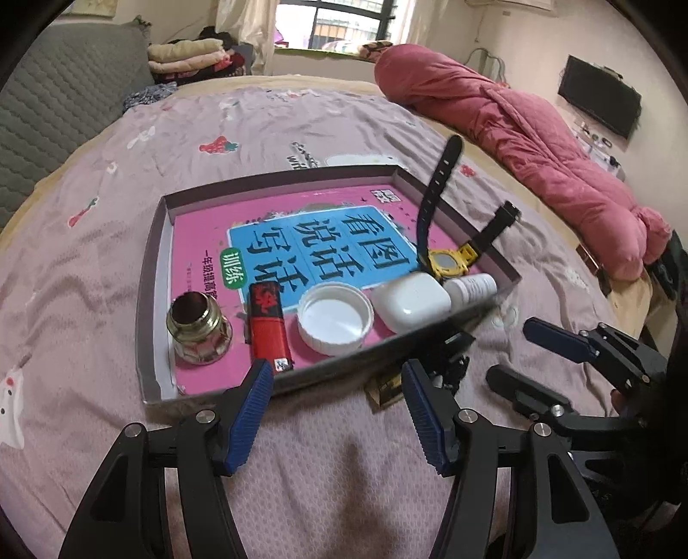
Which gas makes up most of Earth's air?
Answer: Nitrogen
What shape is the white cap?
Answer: Round
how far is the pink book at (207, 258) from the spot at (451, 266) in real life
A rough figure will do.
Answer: 218mm
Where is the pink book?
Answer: The pink book is in a shallow box on the bed.
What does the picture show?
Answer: Black gripper fingers are in front of a shallow box of small items, including a watch and a book, on a bed in a bedroom.
